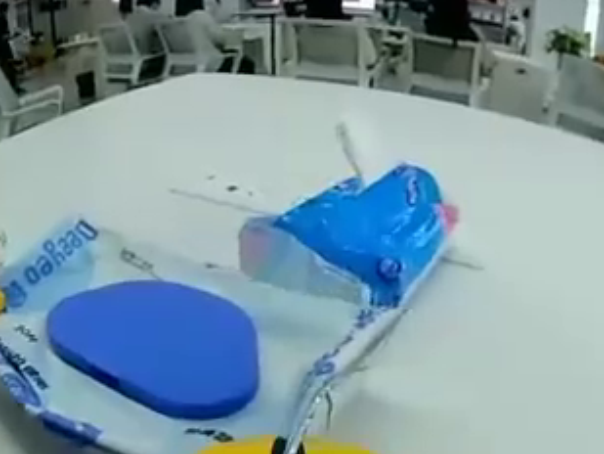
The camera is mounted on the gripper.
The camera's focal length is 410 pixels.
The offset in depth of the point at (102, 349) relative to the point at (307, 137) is -38.4 centimetres.
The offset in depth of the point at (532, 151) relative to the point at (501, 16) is -398.1 centimetres.
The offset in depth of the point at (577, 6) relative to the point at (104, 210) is 365.4 centimetres.
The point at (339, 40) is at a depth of 246.3 centimetres.
